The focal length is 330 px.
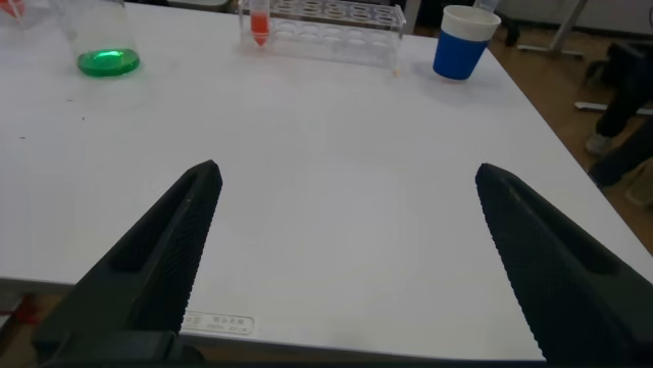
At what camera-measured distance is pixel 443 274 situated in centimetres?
25.6

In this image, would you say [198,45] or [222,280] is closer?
[222,280]

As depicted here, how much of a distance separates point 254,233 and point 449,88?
37.6 cm

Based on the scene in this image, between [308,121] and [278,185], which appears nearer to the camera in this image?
[278,185]

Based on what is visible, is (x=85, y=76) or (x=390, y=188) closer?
(x=390, y=188)

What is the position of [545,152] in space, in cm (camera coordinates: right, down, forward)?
(26.4, -4.2, 39.1)

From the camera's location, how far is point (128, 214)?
267 mm

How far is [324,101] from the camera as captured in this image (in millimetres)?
426

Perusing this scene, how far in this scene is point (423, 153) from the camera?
0.37m

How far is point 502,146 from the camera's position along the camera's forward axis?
0.39 meters

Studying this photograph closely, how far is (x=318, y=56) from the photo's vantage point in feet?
1.71

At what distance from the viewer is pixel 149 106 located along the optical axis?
0.38 m

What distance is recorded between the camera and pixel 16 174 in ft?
0.94

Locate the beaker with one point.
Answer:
[103, 46]

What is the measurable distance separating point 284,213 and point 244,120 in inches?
5.89

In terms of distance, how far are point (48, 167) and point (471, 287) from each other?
0.38 m

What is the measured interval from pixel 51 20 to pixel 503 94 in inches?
28.38

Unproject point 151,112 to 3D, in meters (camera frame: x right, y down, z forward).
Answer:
(-0.195, -0.085, 0.373)
